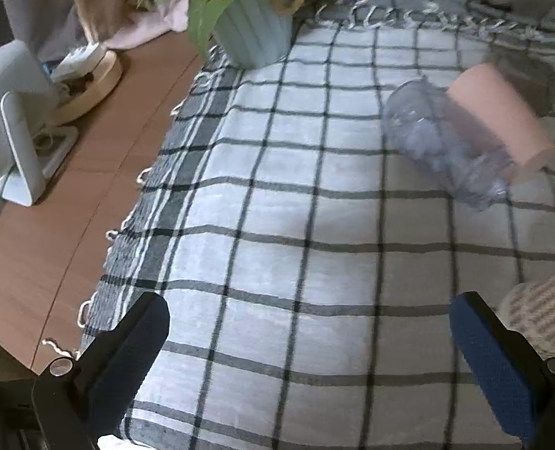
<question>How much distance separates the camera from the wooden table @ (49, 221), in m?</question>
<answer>0.366m.</answer>
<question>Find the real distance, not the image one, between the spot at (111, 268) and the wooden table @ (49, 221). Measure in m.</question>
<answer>0.146m.</answer>
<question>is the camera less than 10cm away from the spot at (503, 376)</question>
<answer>Yes.</answer>
